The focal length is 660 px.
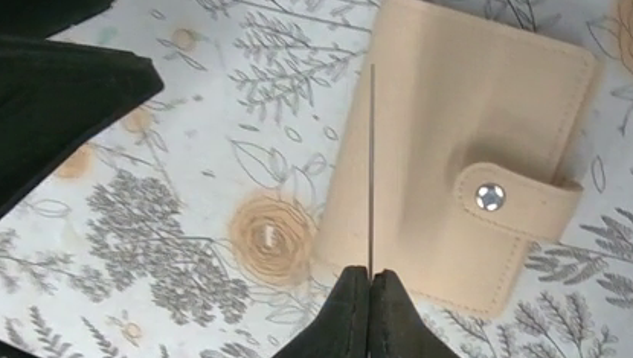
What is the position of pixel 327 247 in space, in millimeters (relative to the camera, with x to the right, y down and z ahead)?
(5, 27, 261)

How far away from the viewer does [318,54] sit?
0.250m

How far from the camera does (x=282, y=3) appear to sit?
0.250 meters

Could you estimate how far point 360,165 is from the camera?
24.1 centimetres

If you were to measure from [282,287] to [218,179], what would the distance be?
0.053 m

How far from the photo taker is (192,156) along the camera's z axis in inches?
11.05

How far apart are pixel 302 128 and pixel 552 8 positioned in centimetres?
10.2

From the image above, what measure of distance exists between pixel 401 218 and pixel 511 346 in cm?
7.1

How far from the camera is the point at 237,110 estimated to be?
26.8 cm

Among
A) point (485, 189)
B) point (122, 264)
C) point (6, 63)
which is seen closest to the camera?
point (6, 63)

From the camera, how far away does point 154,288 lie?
30.6 cm

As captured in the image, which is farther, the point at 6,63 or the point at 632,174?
the point at 632,174

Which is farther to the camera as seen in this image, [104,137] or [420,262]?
[104,137]

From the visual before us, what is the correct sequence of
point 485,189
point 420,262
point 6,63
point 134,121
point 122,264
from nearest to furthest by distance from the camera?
point 6,63
point 485,189
point 420,262
point 134,121
point 122,264

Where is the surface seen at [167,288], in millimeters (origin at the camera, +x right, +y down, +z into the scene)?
(-67, 50, 304)

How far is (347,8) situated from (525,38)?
0.067 meters

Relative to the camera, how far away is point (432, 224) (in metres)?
0.235

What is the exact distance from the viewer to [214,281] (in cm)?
29.4

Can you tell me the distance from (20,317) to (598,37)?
296mm

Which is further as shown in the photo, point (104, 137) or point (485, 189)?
point (104, 137)

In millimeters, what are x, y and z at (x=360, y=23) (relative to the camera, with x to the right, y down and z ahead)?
(17, -56, 241)

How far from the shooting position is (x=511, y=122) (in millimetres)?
217

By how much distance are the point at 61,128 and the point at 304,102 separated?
0.311 ft
